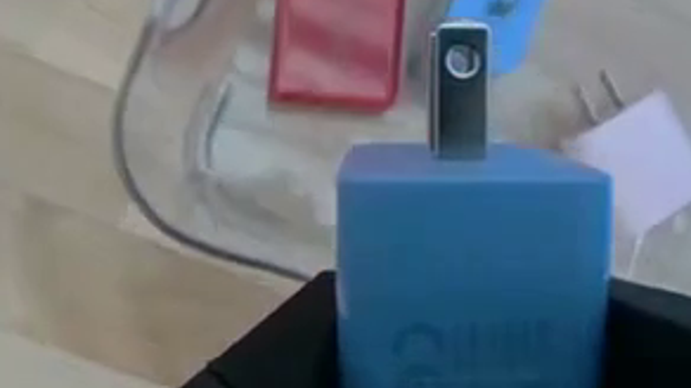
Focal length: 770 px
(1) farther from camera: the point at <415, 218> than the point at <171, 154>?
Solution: no
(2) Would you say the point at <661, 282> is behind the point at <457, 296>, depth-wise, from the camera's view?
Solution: yes
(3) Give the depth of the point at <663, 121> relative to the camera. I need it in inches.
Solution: 11.1
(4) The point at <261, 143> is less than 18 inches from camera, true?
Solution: yes
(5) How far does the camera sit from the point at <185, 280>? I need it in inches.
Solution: 11.4
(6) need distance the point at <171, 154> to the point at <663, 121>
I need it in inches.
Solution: 7.3
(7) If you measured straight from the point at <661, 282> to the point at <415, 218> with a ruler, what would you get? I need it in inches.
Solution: 10.6
